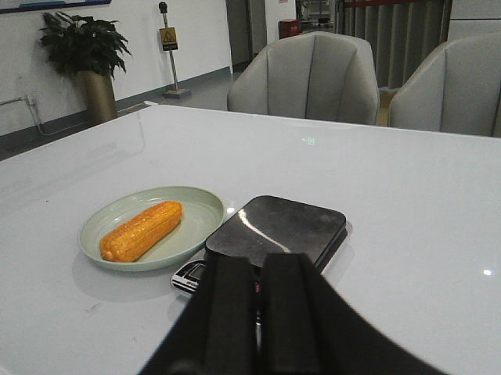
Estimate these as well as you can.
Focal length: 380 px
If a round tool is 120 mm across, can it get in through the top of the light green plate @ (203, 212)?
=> yes
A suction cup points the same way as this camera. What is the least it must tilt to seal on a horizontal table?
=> 63°
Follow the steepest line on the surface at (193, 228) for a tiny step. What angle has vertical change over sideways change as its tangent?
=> 3°
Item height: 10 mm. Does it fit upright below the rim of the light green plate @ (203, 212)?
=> yes
